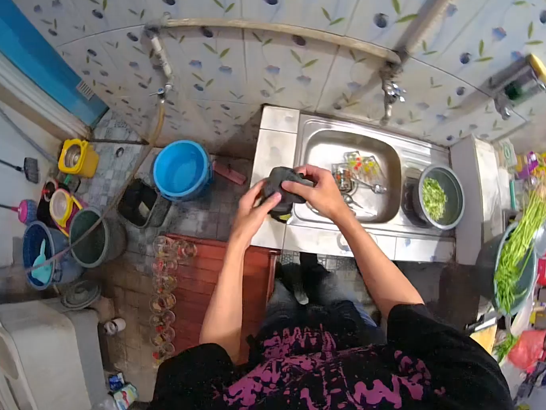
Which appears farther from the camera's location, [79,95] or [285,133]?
[79,95]

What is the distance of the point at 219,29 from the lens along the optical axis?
49.3 centimetres

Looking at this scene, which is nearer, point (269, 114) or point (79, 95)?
point (269, 114)

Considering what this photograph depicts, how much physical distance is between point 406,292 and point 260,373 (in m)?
0.274

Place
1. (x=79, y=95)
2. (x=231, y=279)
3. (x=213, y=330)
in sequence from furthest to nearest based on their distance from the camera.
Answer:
(x=79, y=95), (x=231, y=279), (x=213, y=330)

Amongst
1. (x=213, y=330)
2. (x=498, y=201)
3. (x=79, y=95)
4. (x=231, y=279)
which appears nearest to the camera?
(x=213, y=330)

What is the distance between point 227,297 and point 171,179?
1073mm

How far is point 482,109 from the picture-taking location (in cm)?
53.7

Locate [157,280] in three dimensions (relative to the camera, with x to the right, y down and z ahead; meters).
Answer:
(-0.403, 0.260, 0.759)

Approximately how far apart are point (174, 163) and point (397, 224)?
3.725 ft

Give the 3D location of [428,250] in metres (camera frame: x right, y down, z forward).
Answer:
(0.575, 0.171, 0.768)

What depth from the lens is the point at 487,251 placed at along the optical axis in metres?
0.614

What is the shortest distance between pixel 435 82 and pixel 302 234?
0.622m

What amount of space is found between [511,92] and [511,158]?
695 millimetres

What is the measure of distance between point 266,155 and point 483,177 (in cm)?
81.8

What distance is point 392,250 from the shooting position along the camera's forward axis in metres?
0.777

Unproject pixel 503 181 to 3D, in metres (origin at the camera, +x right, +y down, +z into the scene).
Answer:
(1.431, -0.145, 1.012)

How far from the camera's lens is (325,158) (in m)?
0.899

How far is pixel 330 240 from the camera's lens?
75.2cm

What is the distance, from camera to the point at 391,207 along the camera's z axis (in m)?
0.866

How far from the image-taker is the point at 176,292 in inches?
31.56

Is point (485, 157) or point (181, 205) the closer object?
point (485, 157)

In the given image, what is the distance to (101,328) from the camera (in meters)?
1.139
